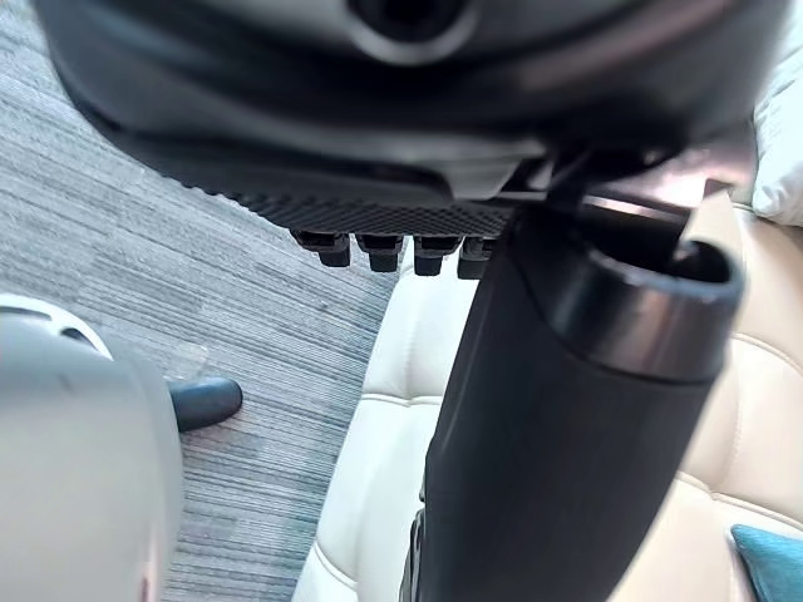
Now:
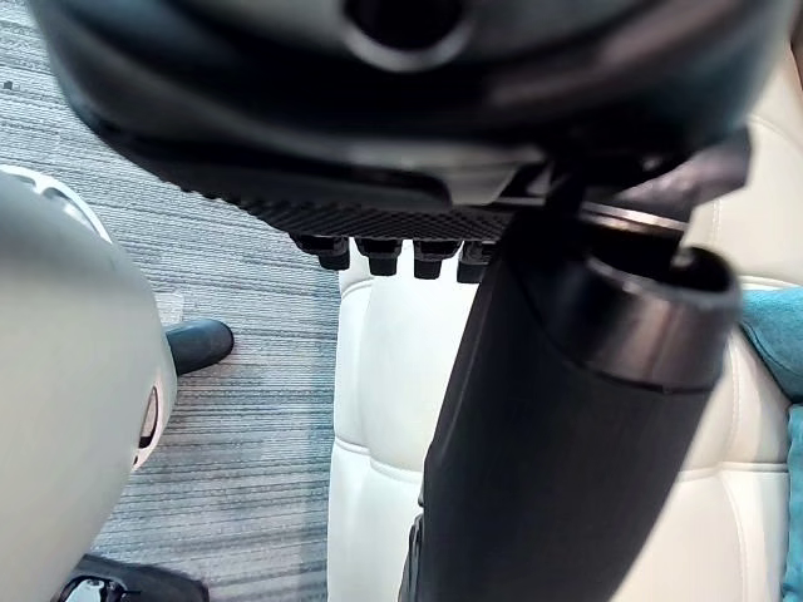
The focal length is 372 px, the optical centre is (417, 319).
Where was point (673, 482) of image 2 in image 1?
on the gripper
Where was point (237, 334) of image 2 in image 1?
[248, 400]
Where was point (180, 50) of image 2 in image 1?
on the gripper
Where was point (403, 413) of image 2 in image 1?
hidden
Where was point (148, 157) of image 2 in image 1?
on the gripper
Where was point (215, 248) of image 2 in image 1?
[255, 312]
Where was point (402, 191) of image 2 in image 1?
on the gripper
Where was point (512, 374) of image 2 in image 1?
on the gripper
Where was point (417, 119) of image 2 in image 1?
on the gripper
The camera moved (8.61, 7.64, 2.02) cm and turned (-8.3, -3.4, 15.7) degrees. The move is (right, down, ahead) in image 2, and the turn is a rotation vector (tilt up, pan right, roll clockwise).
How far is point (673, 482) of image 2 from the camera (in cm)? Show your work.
Same point in image 1: it moves with the camera, so can't triangulate
Depth by eye ≈ 5.5 cm
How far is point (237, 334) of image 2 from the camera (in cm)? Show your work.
Same point in image 1: (248, 400)
Lens distortion: small
Without the rotation = (248, 400) rotated by (8.3, 3.4, -15.7) degrees = (297, 382)
Parallax in x = 297 − 237 = 60 px
Pixels from centre = 297 − 417 = -120 px
Depth = (focal length × move right − pixels from centre × move ahead) / parallax = (372 × 8.61 − (-120) × 2.02) / 60 = (3202.92 − (-242.4)) / 60 = 3445.32 / 60 = 57.4 cm
